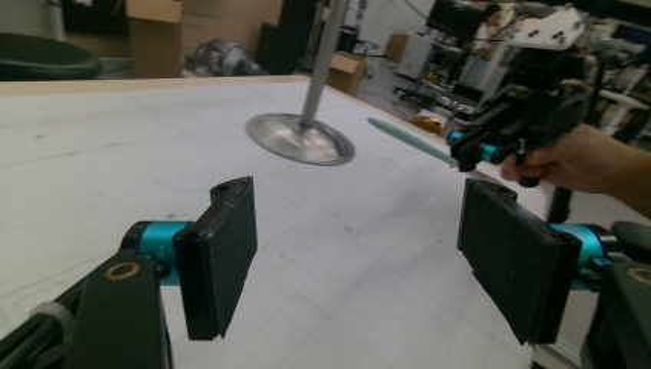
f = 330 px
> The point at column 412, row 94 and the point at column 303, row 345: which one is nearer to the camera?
point at column 303, row 345
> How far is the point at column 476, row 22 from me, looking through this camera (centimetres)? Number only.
295.0
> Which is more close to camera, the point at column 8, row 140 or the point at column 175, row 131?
point at column 8, row 140
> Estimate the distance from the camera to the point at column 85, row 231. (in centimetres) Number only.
21.7
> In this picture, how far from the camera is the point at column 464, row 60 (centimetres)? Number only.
339.3
